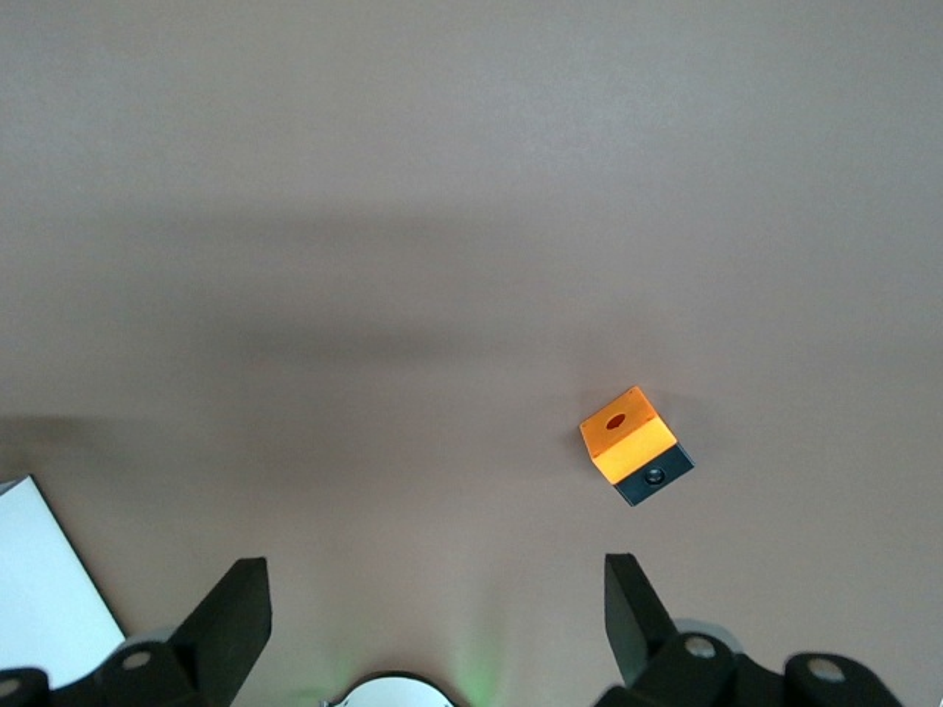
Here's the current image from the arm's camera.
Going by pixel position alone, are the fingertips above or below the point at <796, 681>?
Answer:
above
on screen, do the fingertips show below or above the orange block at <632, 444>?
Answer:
below
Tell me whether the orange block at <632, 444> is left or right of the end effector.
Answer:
right
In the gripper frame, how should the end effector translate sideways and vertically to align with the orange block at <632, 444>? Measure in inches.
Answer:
right by 6.1; down by 2.3
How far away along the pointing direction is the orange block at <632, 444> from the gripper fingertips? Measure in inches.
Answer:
13.3
